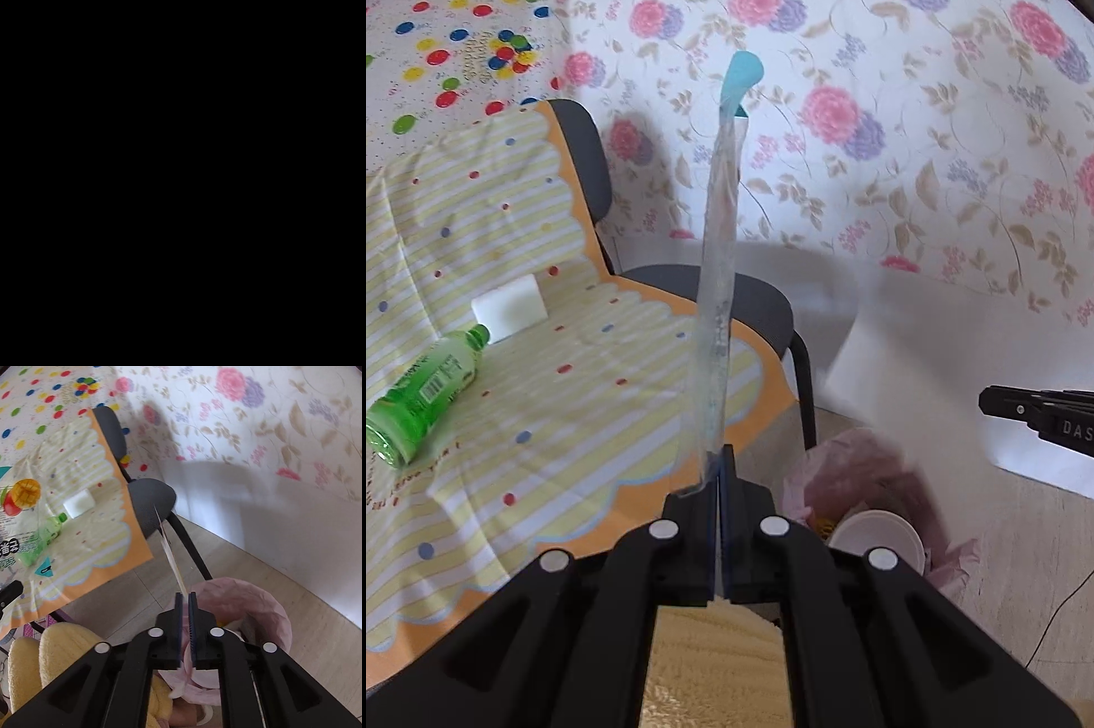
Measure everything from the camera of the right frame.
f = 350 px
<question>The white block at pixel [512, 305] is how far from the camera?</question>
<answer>Its depth is about 408 millimeters.</answer>
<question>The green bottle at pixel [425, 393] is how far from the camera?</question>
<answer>Its depth is about 241 millimeters.</answer>
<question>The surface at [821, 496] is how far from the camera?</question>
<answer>Its depth is about 460 millimeters.</answer>
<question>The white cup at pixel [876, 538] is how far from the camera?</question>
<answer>Its depth is about 415 millimeters.</answer>
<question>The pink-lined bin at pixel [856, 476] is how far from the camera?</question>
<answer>Its depth is about 483 millimeters.</answer>
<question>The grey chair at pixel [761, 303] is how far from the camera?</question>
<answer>Its depth is about 378 millimeters.</answer>
